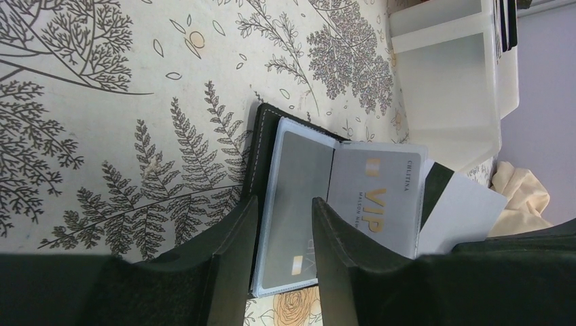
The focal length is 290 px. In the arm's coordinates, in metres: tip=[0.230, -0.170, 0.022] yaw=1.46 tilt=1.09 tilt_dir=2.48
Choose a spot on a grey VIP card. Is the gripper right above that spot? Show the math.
Grey VIP card: pixel (375, 191)
Where the gripper would land: (274, 201)
Gap right in the picture ≈ 0.053 m
Gap up in the picture ≈ 0.004 m
Picture right, in the arm's axes = (cos(yaw), sin(yaw)) = (cos(1.46), sin(1.46)) = (0.111, 0.994)
Picture up, in the arm's axes = (-sin(yaw), cos(yaw)) = (-0.994, 0.111)
Move = gap right · picture right + gap up · picture up = 0.053 · (0.111, 0.994) + 0.004 · (-0.994, 0.111) = (0.002, 0.053) m
New position = tip + move = (0.230, -0.170) + (0.002, 0.053) = (0.232, -0.117) m
Length of the move = √(0.002² + 0.053²) = 0.053 m
Lined up (within 0.02 m)? 0.053 ≥ 0.02, so no
